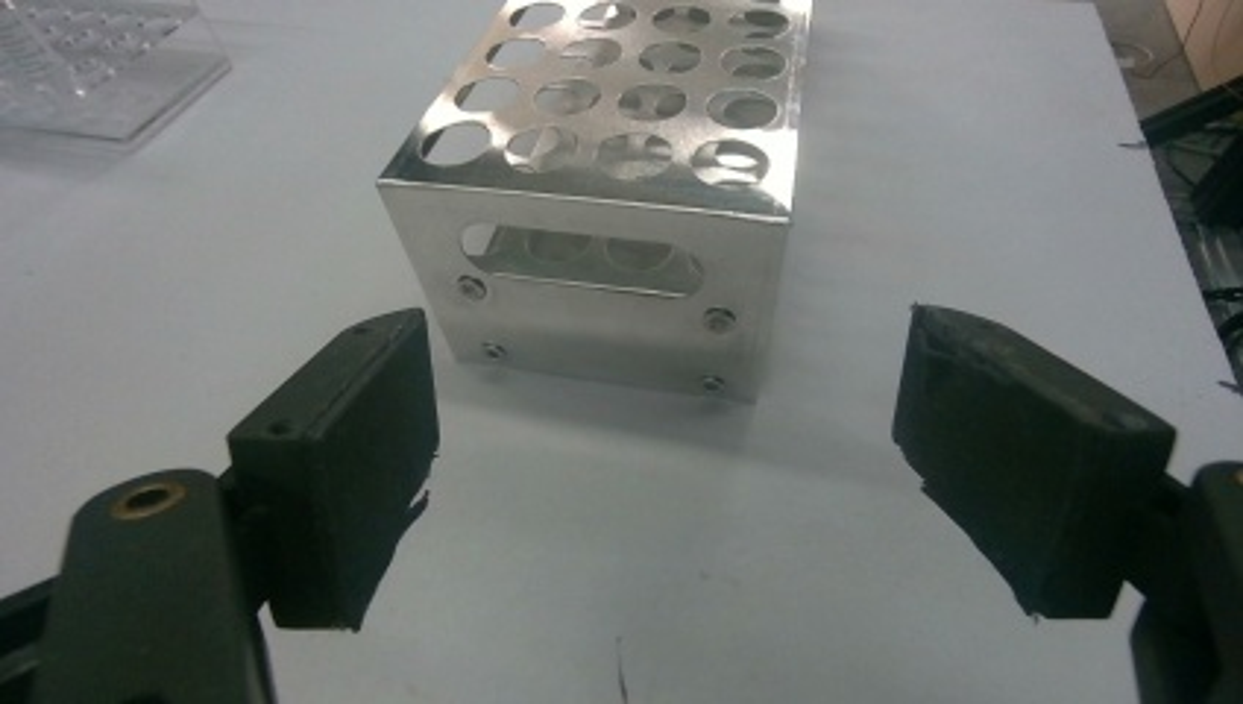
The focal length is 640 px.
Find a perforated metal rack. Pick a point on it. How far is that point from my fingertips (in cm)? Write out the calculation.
Where the fingertips would meet: at (671, 389), depth ≈ 11.2 cm
Perforated metal rack: at (587, 177), depth ≈ 15.5 cm
Ahead = object depth − fingertip depth = 15.5 − 11.2 = 4.3 cm
Right of the fingertips ≈ -1.7 cm
Down from the fingertips ≈ -4.9 cm
Total distance = √(ahead² + right² + down²) = √(4.3² + (-1.7)² + (-4.9)²) = 6.7 cm
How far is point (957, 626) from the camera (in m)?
0.155
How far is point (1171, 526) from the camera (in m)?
0.065
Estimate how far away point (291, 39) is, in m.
0.367
